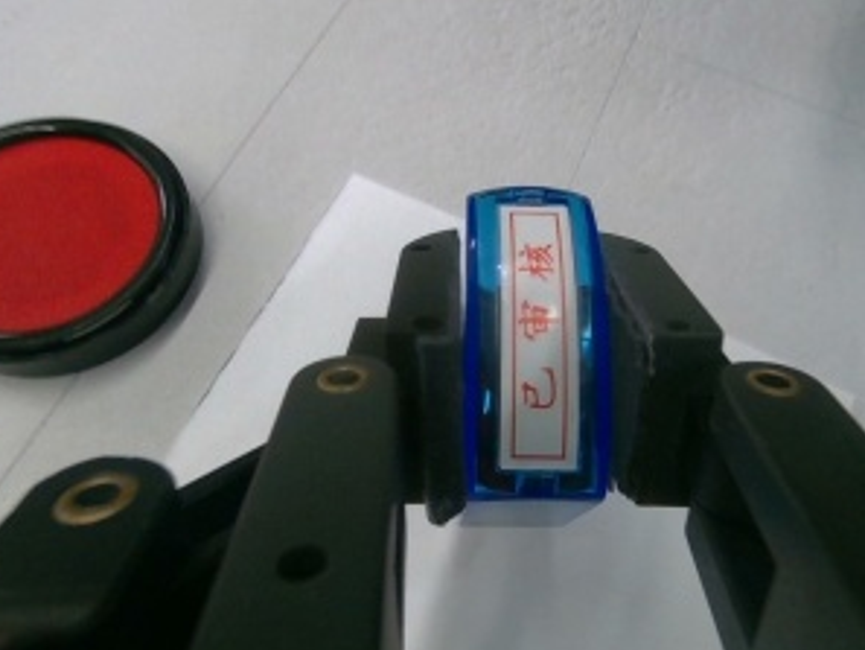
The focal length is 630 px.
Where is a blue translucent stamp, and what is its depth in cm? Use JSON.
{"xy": [537, 307], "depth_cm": 9.7}
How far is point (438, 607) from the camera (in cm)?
13.8
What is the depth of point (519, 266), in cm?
9.9
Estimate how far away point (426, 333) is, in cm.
8.5
